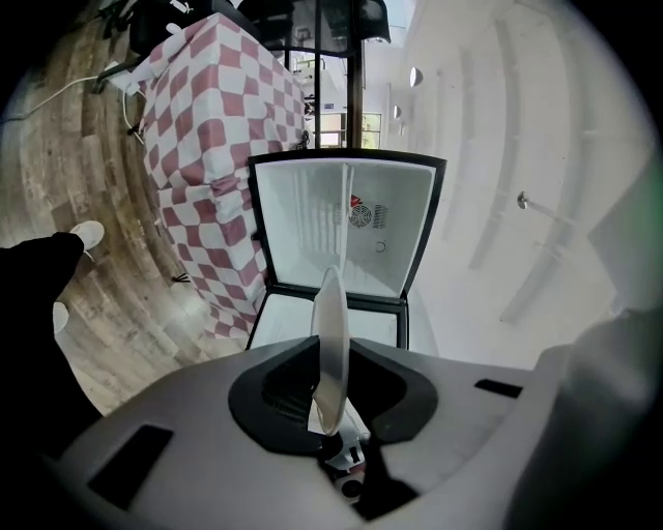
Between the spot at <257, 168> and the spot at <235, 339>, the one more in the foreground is the spot at <257, 168>.
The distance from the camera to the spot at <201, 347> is 34 inches.
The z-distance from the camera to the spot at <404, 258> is 17 inches.
